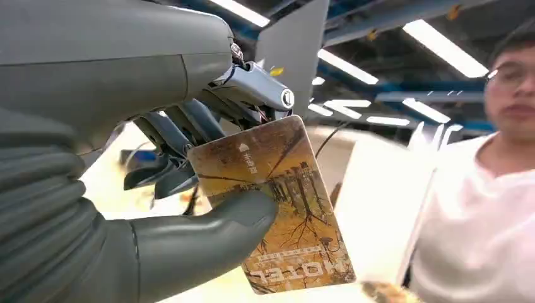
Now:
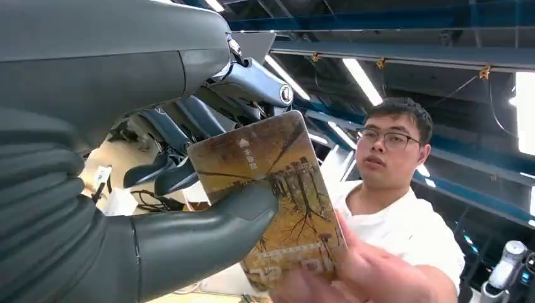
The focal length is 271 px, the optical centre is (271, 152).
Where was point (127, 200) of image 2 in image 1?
hidden
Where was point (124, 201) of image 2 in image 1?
hidden
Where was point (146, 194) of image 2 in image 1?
hidden
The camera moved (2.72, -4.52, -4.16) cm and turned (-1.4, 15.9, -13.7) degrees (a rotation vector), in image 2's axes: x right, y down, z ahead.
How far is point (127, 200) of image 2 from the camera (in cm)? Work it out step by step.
In image 1: hidden, so can't triangulate
Depth by eye ≈ 43.1 cm
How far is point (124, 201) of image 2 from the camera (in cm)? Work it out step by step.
In image 1: hidden, so can't triangulate
Depth by eye ≈ 42.8 cm
